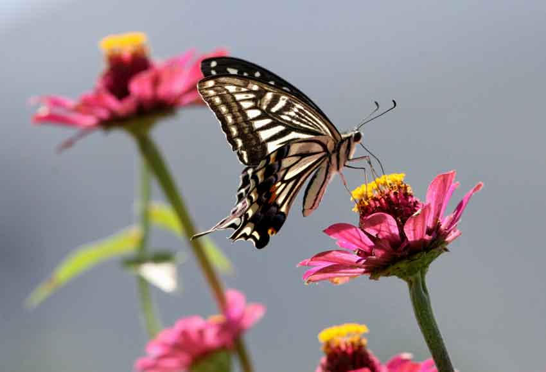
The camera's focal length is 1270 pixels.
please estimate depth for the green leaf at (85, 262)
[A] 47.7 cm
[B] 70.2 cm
A
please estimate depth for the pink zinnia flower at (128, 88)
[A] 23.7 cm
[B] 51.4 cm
B
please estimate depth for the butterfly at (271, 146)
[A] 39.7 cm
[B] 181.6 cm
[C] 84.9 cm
A
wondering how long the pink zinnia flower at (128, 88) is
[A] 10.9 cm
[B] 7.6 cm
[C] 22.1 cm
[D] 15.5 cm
B
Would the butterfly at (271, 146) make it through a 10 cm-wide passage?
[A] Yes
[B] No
A
